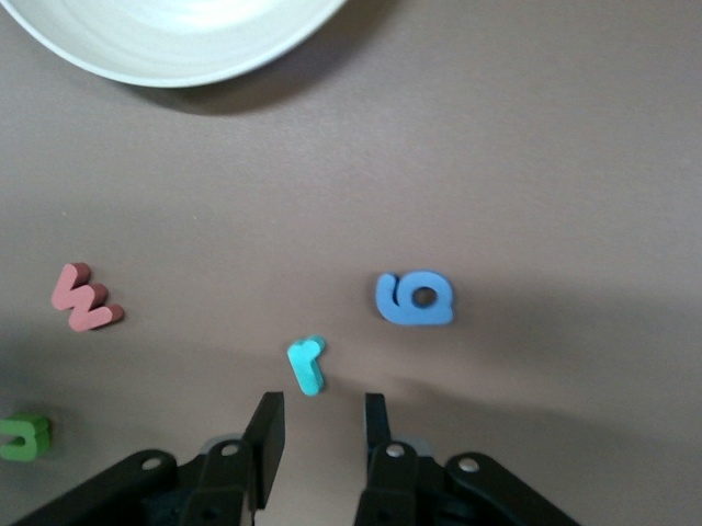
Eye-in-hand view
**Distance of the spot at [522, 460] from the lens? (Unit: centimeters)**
The depth is 19.6 centimeters.

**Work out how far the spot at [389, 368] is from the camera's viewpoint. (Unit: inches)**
I'd say 7.9 inches.

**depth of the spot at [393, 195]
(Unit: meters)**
It's roughly 0.191 meters from the lens.

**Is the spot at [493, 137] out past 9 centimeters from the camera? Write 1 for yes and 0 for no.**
1

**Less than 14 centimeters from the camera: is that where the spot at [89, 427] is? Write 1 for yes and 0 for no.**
0

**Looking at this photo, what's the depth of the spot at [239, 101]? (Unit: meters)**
Somewhere near 0.196 meters.

